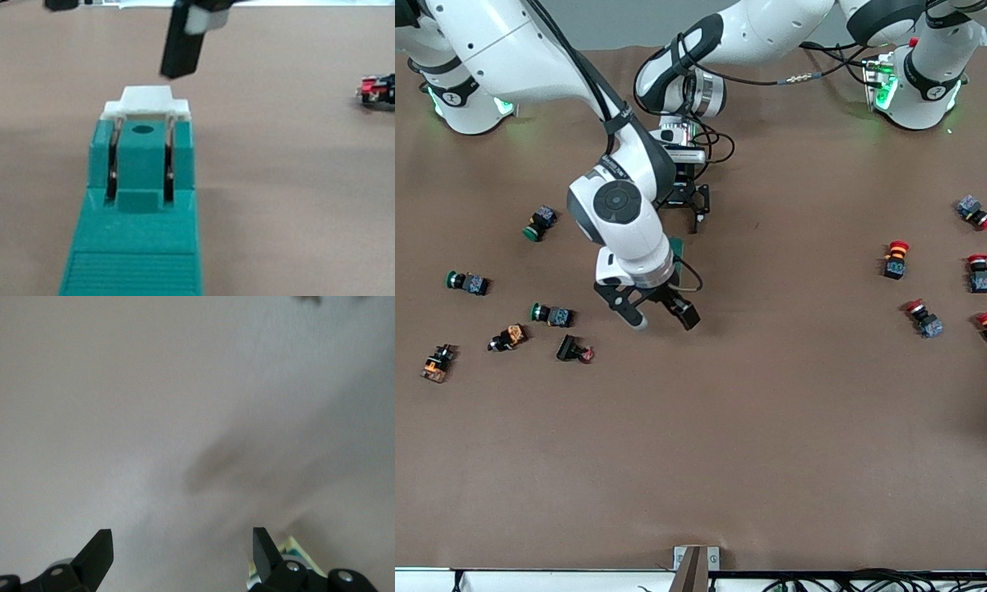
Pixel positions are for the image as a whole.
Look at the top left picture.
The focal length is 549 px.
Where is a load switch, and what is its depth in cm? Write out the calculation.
Pixel: (132, 245)
Opposite edges: (74, 232), (199, 232)
Apparent span = 199 - 74 = 125 px
Real span ~ 4.2 cm
Distance from the camera = focal length * real span / apparent span = 549 * 4.2 / 125 = 18.4 cm
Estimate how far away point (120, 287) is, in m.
0.161
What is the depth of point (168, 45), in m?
0.269
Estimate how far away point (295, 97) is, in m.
0.401
